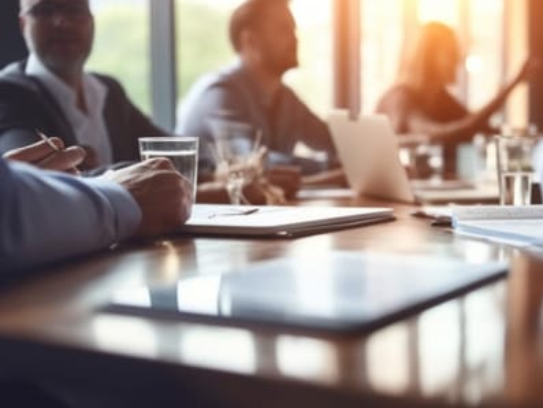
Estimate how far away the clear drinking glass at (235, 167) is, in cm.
204.9
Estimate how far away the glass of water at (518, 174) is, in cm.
177.6
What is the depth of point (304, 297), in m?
0.771
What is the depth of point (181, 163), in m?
1.474
